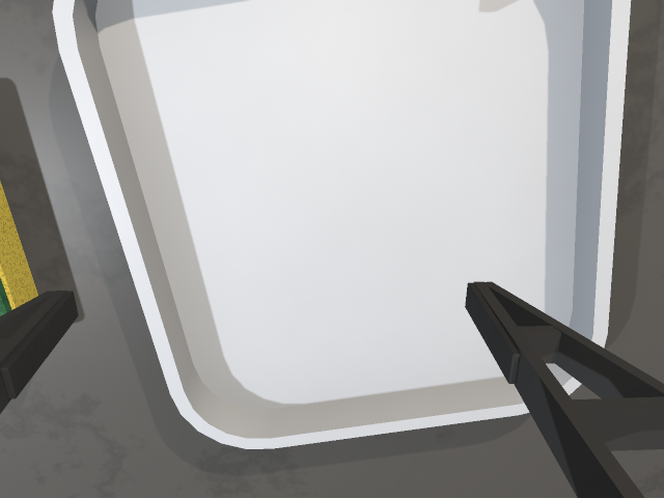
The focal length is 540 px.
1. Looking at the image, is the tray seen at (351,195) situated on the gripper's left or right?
Right.
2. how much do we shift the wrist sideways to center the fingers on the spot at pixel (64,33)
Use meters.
Left by 0.080 m.
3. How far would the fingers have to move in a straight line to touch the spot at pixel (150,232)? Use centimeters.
Roughly 15.3 cm.
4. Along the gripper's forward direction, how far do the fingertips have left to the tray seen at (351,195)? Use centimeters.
Roughly 13.7 cm.
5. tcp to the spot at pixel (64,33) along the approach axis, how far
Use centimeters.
Roughly 11.6 cm.
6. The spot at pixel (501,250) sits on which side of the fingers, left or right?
Right.
